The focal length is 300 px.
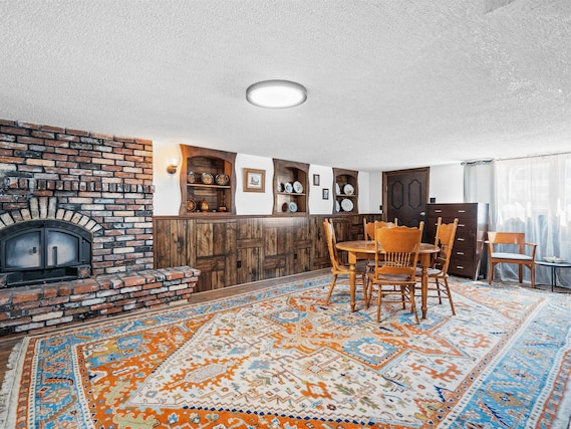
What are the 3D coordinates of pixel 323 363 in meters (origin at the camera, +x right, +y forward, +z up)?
(0.29, 2.29, -1.13)

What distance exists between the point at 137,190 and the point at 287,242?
8.83 ft

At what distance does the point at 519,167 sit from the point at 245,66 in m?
5.24

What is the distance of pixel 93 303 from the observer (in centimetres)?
315

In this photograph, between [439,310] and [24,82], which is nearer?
[24,82]

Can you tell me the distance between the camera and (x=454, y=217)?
17.6ft

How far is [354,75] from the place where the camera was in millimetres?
2049

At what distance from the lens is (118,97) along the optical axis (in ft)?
8.02

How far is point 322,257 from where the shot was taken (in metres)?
6.10

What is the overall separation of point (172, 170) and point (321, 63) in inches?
113

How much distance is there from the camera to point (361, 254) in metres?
3.72

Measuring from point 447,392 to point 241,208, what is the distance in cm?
369

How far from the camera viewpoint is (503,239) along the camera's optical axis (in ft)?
16.6

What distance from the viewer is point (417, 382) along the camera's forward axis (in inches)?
80.4

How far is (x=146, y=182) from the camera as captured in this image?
12.9ft

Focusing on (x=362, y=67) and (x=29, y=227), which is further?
(x=29, y=227)

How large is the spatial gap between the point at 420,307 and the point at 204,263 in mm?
2957

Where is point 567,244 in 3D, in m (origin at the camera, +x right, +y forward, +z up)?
(4.33, 4.66, -0.46)

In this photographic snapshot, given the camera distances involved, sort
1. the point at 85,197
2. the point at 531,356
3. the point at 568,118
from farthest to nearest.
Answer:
the point at 85,197, the point at 568,118, the point at 531,356

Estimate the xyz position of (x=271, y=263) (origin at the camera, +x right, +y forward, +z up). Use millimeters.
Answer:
(-250, 5291, -866)

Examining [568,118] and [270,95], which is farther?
[568,118]

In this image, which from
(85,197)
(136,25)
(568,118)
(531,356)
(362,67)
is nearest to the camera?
(136,25)

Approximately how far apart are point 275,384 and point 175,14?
2.20 metres
